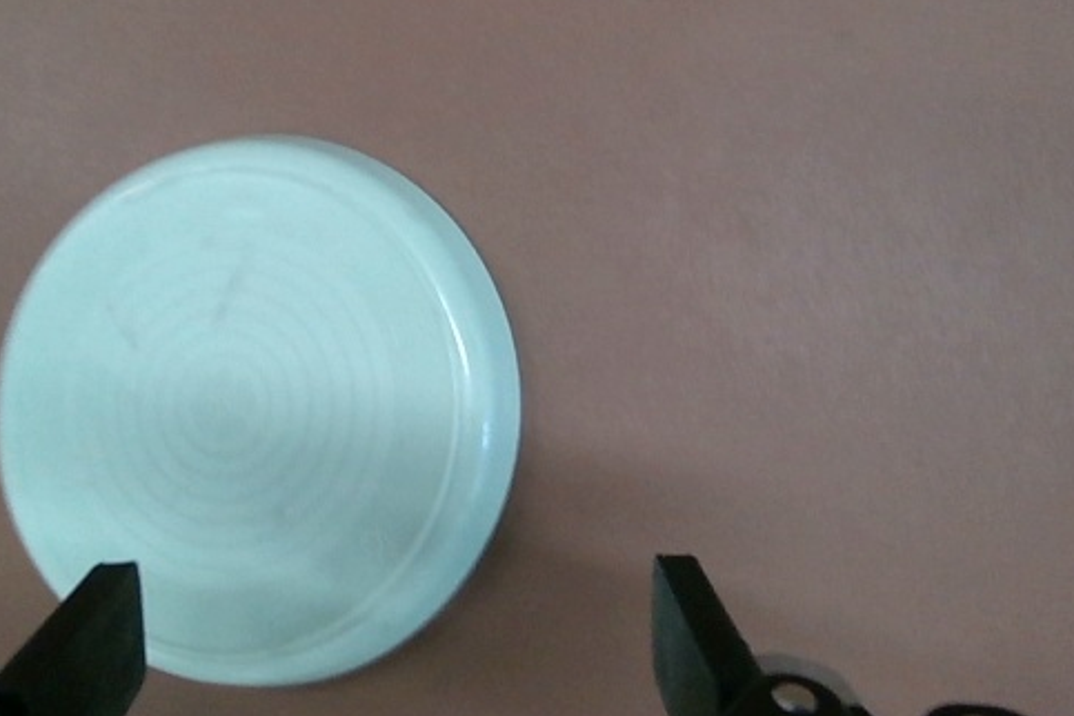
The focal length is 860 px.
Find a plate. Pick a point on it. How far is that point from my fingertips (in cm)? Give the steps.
Where the fingertips would meet: at (402, 573), depth ≈ 16.4 cm
Plate: at (259, 383), depth ≈ 27.1 cm
Forward = object depth − fingertip depth = 27.1 − 16.4 = 10.7 cm
Right of the fingertips ≈ -5.2 cm
Down from the fingertips ≈ -1.9 cm
Straight-line distance = √(forward² + right² + down²) = √(10.7² + (-5.2)² + (-1.9)²) = 12.0 cm
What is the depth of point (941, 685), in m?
0.245
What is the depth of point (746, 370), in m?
0.264
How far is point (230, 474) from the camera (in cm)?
27.1
